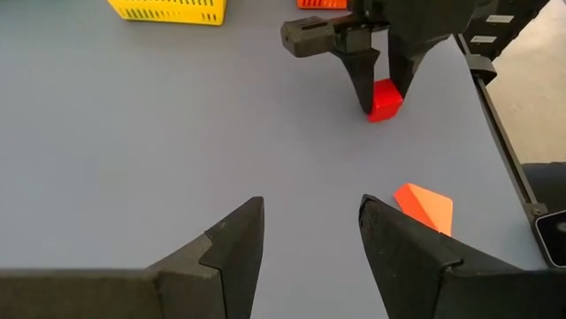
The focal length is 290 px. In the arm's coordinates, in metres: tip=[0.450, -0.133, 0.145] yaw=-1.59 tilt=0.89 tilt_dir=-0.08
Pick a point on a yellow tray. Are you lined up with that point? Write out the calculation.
Yellow tray: pixel (186, 13)
Going straight down, the gripper lands at: (284, 276)
Error right in the picture ≈ -0.122 m
Error up in the picture ≈ 0.287 m
Picture right, in the arm's axes = (cos(yaw), sin(yaw)) = (cos(-1.59), sin(-1.59)) = (-0.019, -1.000)
Picture up, in the arm's axes = (-sin(yaw), cos(yaw)) = (1.000, -0.019)
Move = error right · picture right + error up · picture up = -0.122 · (-0.019, -1.000) + 0.287 · (1.000, -0.019) = (0.289, 0.117) m
Goal = tip + move = (0.450, -0.133) + (0.289, 0.117) = (0.739, -0.016) m
Distance to move = √(0.289² + 0.117²) = 0.312 m
Lined up (within 0.02 m)? 0.312 ≥ 0.02, so no
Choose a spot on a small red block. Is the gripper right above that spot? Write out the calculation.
Small red block: pixel (387, 98)
Going straight down, the gripper lands at: (284, 276)
Error right in the picture ≈ 0.098 m
Error up in the picture ≈ 0.158 m
Picture right, in the arm's axes = (cos(yaw), sin(yaw)) = (cos(-1.59), sin(-1.59)) = (-0.019, -1.000)
Picture up, in the arm's axes = (-sin(yaw), cos(yaw)) = (1.000, -0.019)
Move = error right · picture right + error up · picture up = 0.098 · (-0.019, -1.000) + 0.158 · (1.000, -0.019) = (0.156, -0.101) m
Goal = tip + move = (0.450, -0.133) + (0.156, -0.101) = (0.606, -0.234) m
Distance to move = √(0.156² + (-0.101)²) = 0.186 m
Lined up (within 0.02 m)? 0.186 ≥ 0.02, so no
